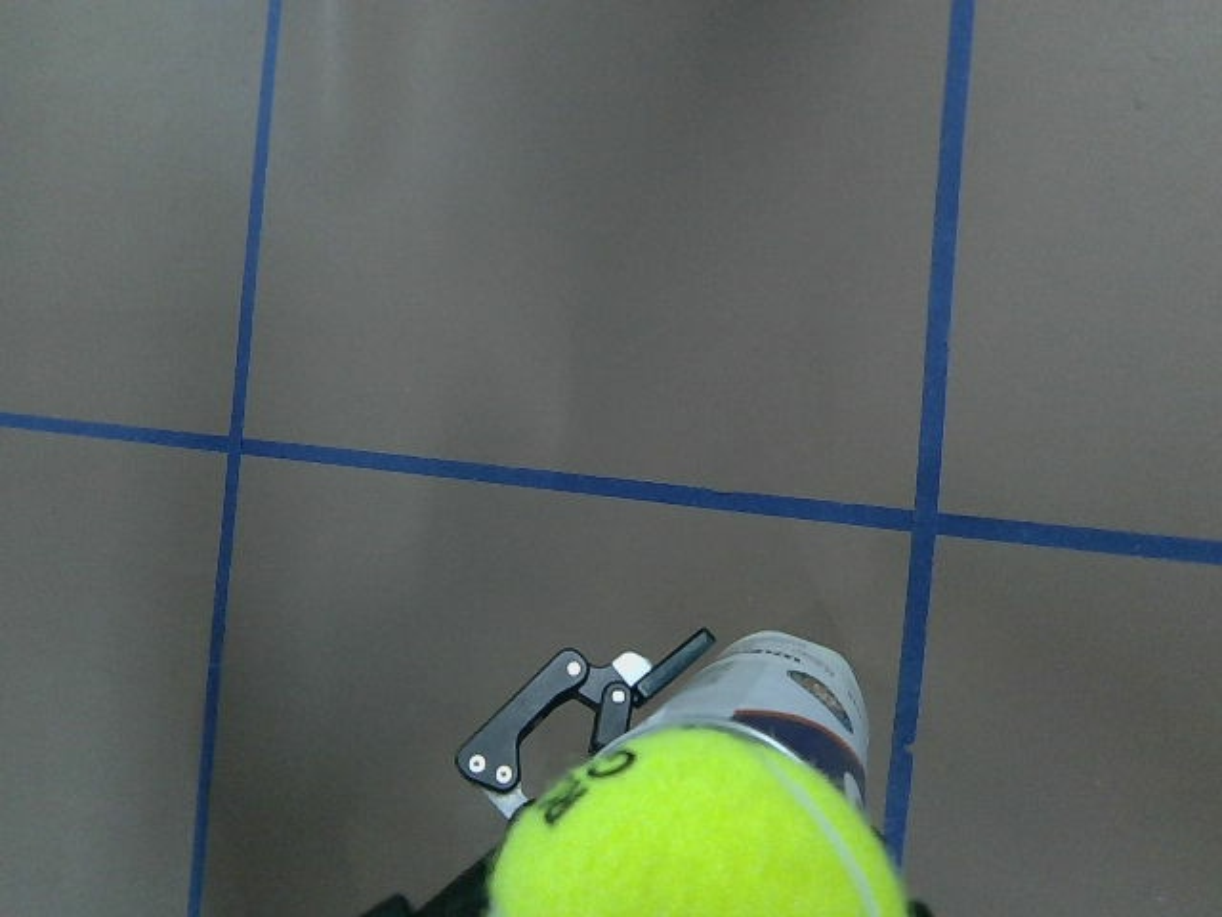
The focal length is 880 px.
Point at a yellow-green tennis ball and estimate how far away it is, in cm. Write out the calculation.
Location: (684, 822)
Edge pixels: (516, 822), (865, 822)
Apparent span = 865 - 516 = 349 px
Physical span ≈ 5.8 cm
Distance from the camera = focal length · physical span / apparent span = 880 · 5.8 / 349 = 14.6 cm
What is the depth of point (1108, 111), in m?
0.377
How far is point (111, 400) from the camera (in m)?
0.580
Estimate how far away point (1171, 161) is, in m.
0.368
